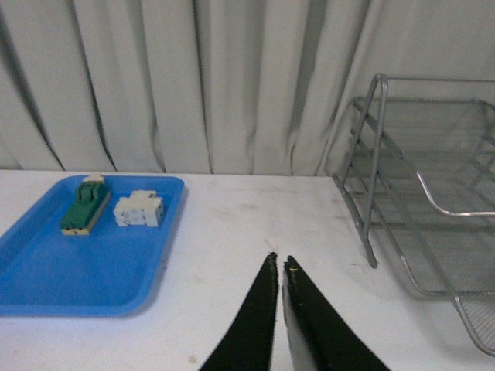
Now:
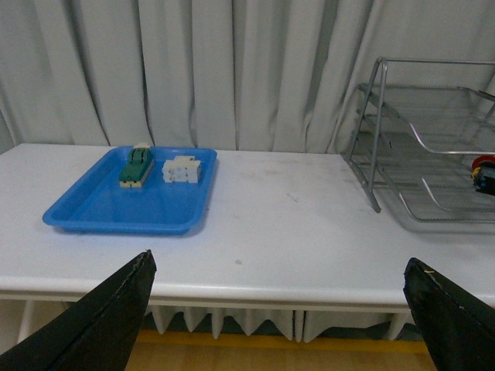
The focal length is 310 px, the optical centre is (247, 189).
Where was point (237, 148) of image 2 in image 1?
[211, 172]
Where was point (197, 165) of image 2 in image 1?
[157, 204]
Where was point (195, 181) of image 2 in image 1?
[154, 224]
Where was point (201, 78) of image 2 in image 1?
[160, 95]
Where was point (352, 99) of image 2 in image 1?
[345, 115]
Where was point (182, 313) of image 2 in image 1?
hidden
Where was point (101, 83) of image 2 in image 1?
[41, 102]
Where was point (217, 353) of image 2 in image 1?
out of view
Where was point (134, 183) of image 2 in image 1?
[79, 230]
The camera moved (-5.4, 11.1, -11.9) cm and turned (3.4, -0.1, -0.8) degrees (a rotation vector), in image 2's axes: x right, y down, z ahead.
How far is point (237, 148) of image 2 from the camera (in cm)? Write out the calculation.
Same point in image 1: (211, 172)
Lens distortion: small
With the camera's turn undone = (211, 172) rotated by (-3.4, 0.1, 0.8) degrees = (212, 190)
Disparity in y = 190 - 148 = 42 px
Pixels from centre = 190 - 189 = 1 px
Depth = (focal length * move down - pixels from centre * move ahead) / disparity = (310 * 11.1 - 1 * (-11.9)) / 42 = (3441 - (-11.9)) / 42 = 3452.9 / 42 = 82.2 cm
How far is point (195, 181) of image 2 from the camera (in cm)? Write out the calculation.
Same point in image 1: (154, 224)
Lens distortion: small
With the camera's turn undone = (154, 224) rotated by (-3.4, 0.1, 0.8) degrees = (153, 241)
Disparity in y = 241 - 181 = 60 px
Pixels from centre = 241 - 189 = 52 px
Depth = (focal length * move down - pixels from centre * move ahead) / disparity = (310 * 11.1 - 52 * (-11.9)) / 60 = (3441 - (-618.8)) / 60 = 4059.8 / 60 = 67.7 cm
